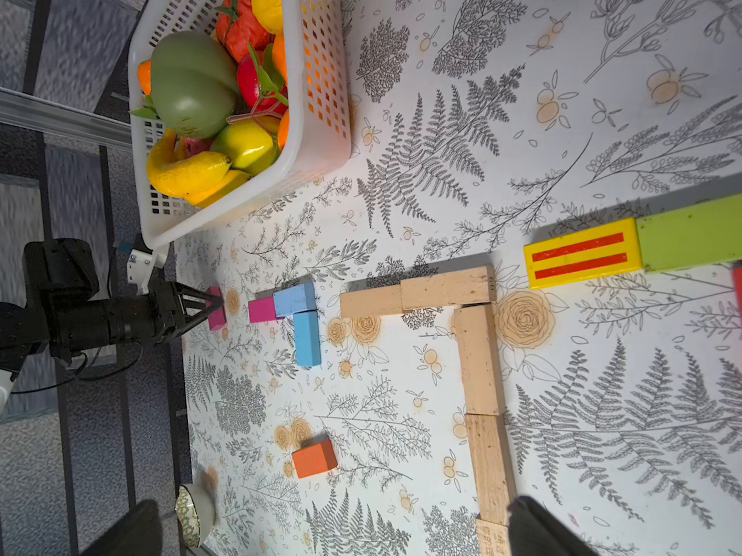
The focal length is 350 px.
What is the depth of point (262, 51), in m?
0.36
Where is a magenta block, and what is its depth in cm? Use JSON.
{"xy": [261, 307], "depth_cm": 45.8}
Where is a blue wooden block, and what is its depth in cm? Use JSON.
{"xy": [307, 322], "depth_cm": 40.1}
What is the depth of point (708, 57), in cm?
18.4
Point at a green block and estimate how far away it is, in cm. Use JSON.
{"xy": [689, 245], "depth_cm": 18.2}
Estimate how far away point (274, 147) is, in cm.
37.7
